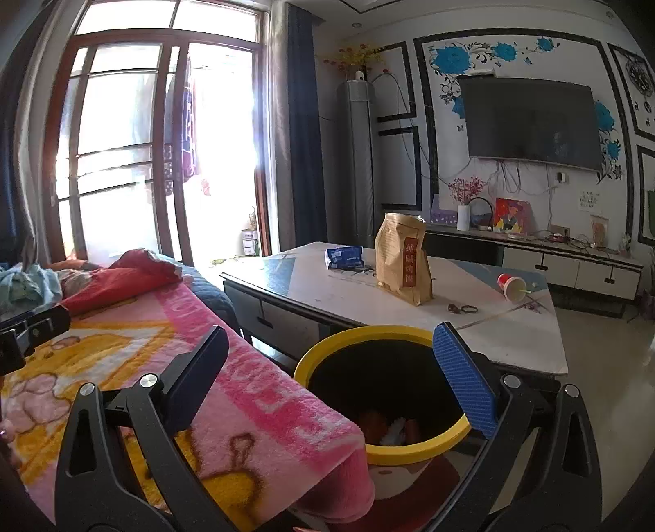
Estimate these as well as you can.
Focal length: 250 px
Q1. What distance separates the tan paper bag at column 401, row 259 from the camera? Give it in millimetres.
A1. Around 693 millimetres.

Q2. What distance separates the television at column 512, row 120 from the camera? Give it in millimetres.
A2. Around 1368 millimetres.

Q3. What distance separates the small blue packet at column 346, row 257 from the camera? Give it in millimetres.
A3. Around 1067 millimetres.

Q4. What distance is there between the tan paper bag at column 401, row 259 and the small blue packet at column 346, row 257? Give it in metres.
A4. About 0.395 metres.

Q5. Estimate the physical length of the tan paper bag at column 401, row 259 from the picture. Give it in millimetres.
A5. Around 249 millimetres long.

